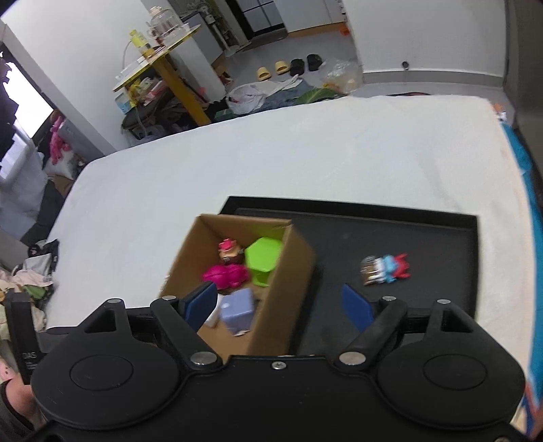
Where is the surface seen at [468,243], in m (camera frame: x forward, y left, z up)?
(0.272, -0.254, -0.024)

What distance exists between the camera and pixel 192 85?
1.56 meters

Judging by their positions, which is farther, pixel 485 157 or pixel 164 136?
pixel 164 136

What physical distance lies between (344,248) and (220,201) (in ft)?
0.90

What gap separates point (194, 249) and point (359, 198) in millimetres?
263

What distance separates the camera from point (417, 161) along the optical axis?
37.0cm

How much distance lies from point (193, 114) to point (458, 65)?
5.099ft

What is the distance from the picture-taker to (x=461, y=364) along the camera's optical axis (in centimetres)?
4.5

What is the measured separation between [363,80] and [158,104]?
1255 millimetres

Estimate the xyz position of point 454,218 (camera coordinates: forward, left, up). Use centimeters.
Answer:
(28.1, -23.3, 0.9)

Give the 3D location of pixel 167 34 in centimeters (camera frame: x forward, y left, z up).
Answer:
(82.4, 50.9, 86.3)

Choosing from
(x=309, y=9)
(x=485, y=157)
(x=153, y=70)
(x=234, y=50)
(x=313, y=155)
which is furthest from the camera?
(x=234, y=50)

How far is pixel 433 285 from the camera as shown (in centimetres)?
27.0

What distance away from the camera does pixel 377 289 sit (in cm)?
30.0

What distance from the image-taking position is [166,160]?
27.89 inches

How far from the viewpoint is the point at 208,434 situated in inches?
1.33

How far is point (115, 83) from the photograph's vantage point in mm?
1349

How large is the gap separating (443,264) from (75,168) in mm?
2839

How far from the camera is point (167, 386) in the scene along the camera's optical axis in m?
0.04

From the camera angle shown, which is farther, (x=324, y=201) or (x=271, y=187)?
(x=271, y=187)

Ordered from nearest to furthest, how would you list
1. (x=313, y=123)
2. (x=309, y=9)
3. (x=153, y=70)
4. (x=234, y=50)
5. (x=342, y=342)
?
(x=342, y=342)
(x=313, y=123)
(x=153, y=70)
(x=309, y=9)
(x=234, y=50)

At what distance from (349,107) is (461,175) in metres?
0.29
